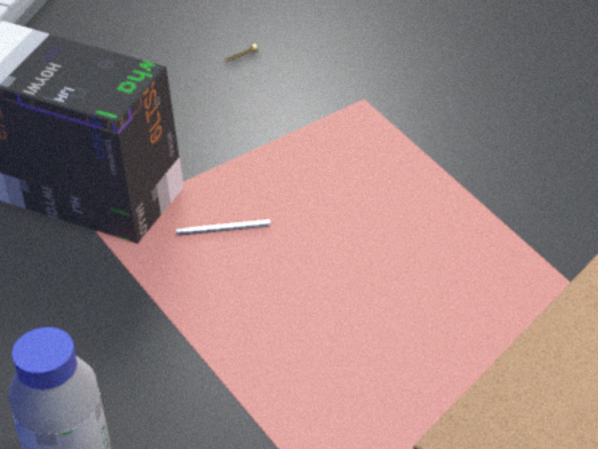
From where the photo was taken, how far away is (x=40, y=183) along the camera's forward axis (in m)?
0.990

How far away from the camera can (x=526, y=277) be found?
3.102 feet

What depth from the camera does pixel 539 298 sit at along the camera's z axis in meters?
0.932

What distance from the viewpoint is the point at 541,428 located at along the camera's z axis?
0.784 meters

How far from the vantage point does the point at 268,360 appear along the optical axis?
0.910m

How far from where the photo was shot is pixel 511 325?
918 millimetres

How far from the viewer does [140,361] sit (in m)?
0.916

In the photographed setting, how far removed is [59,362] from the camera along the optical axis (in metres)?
0.792
